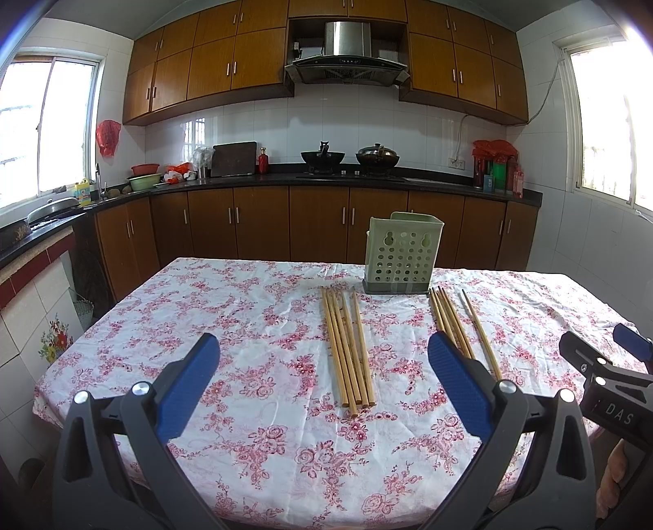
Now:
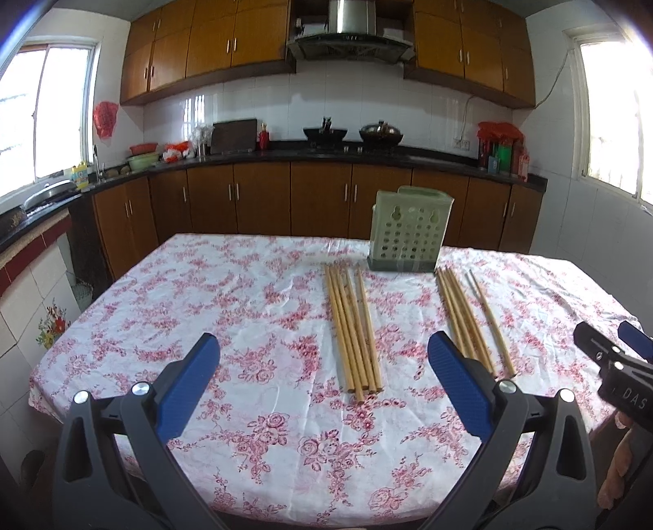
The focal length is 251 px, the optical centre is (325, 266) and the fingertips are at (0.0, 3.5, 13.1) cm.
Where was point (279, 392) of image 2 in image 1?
[278, 407]
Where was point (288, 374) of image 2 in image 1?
[286, 391]
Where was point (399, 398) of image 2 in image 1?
[391, 411]
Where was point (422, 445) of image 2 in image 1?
[413, 455]
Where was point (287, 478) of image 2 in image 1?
[285, 484]
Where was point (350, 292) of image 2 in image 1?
[346, 314]
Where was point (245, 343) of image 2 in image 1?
[246, 362]
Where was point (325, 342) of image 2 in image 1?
[322, 361]
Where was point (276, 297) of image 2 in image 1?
[275, 319]
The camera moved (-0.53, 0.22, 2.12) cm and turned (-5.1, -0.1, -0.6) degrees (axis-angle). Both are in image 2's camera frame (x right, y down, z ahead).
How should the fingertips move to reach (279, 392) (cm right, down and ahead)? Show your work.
Same point in image 1: (278, 407)
Lens distortion: too large to triangulate
Depth by eye ≈ 21.7 cm
Right of the camera ≈ -4.4 cm
Down from the camera ≈ 12.2 cm
From the fingertips = (right, down, depth) − fingertips = (-4.4, 12.2, 21.7) − (0.0, 3.5, 13.1) = (-4.4, 8.7, 8.6) cm
Between the fingers? no
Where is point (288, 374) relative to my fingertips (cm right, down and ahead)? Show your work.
Same point in image 1: (286, 391)
Lens distortion: too large to triangulate
Depth by eye ≈ 23.8 cm
Right of the camera ≈ -3.7 cm
Down from the camera ≈ 11.1 cm
From the fingertips = (right, down, depth) − fingertips = (-3.7, 11.1, 23.8) − (0.0, 3.5, 13.1) = (-3.7, 7.6, 10.7) cm
Between the fingers? no
